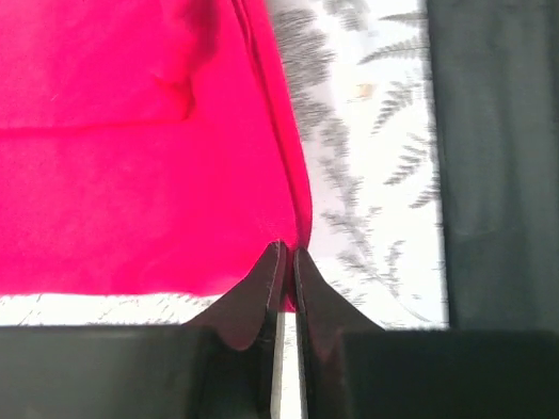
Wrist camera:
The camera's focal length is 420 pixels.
**Question:** Tell me the distance from the viewpoint to the spot at pixel (456, 45).
**Answer:** Approximately 23.2 cm.

**Question:** I'm wondering how far the spot at pixel (449, 74) is from the spot at pixel (148, 216).
**Answer:** Around 19.4 cm.

**Question:** Which is the more distant of the spot at pixel (25, 113) and the spot at pixel (255, 270)?
**Answer:** The spot at pixel (25, 113) is further.

**Question:** How far does the spot at pixel (148, 216) lie from the point of view of this shot?
**Answer:** Close to 25.3 cm.

**Question:** Based on this photo, what's the distance between the spot at pixel (362, 130) and the spot at pixel (255, 270)?
**Answer:** Looks like 15.1 cm.

**Question:** i need the depth for the spot at pixel (449, 74)
**Answer:** Close to 23.4 cm.

**Question:** Give me the range from the camera to the spot at pixel (362, 130).
**Answer:** Its depth is about 24.1 cm.

